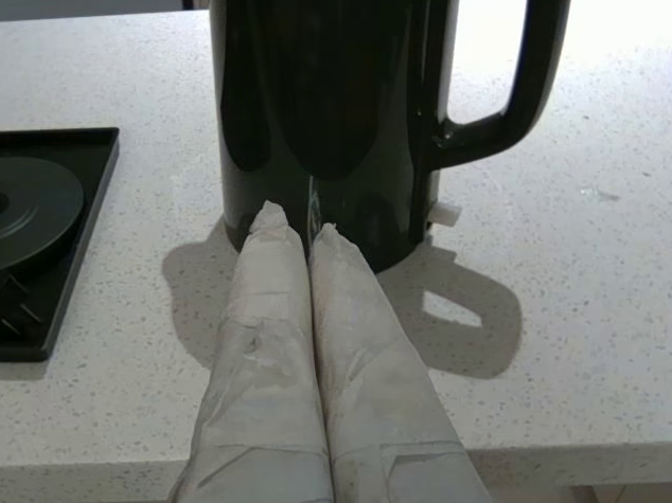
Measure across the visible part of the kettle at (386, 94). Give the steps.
Real span ≈ 17.4 cm
Opposite edges: (214, 94), (550, 94)
Apparent span = 550 - 214 = 336 px
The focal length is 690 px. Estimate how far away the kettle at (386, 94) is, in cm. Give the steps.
Depth = focal length × real span / apparent span = 690 × 17.4 / 336 = 35.7 cm
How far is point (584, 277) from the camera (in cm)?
41.3
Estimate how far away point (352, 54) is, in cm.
32.8
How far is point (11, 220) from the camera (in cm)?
45.9
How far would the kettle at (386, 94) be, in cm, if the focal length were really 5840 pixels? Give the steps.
Depth = focal length × real span / apparent span = 5840 × 17.4 / 336 = 302.4 cm
